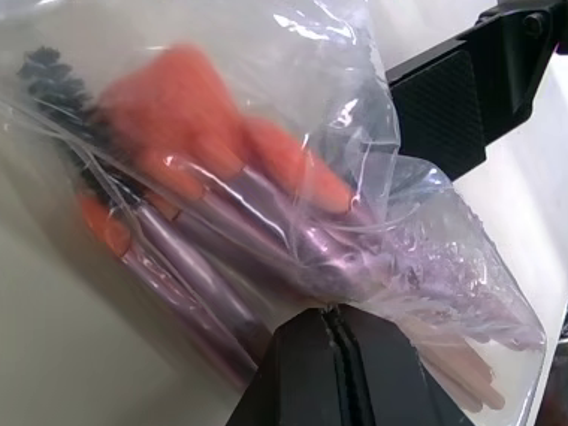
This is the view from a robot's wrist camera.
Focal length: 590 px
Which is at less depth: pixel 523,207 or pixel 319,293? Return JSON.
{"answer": "pixel 319,293"}

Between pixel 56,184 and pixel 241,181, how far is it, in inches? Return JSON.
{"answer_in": 1.0}

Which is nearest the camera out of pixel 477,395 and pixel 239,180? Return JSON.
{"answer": "pixel 239,180"}

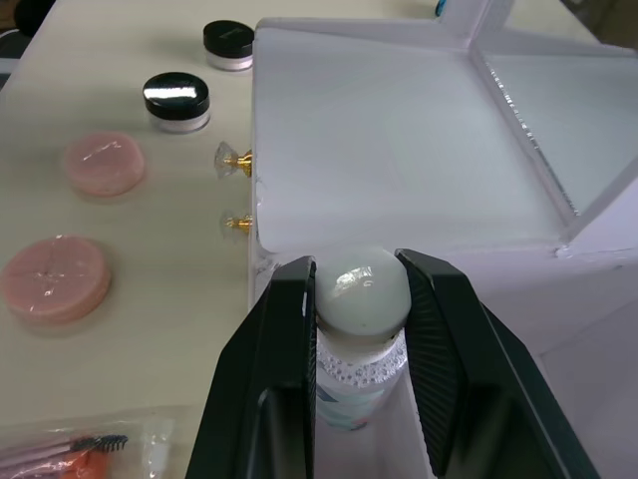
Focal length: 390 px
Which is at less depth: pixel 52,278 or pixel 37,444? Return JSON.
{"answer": "pixel 37,444"}

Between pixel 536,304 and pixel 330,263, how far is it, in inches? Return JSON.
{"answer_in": 5.3}

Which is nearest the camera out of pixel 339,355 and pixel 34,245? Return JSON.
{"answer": "pixel 339,355"}

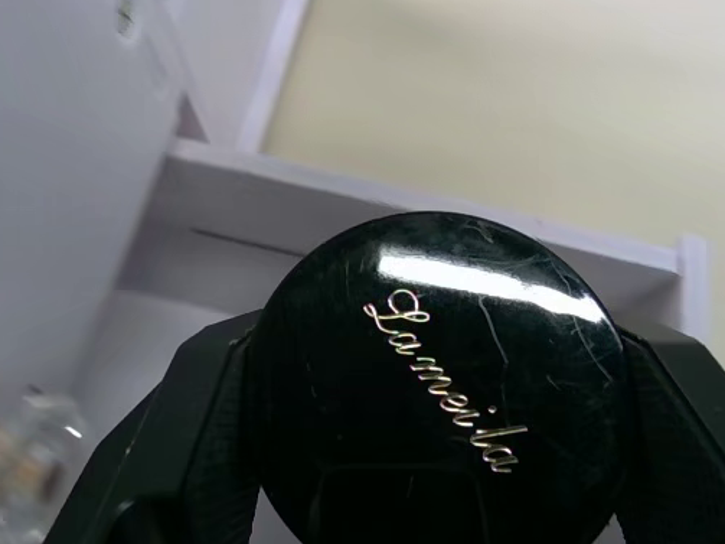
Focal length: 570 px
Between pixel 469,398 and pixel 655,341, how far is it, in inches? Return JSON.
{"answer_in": 1.1}

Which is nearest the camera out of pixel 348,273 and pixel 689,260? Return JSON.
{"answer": "pixel 348,273"}

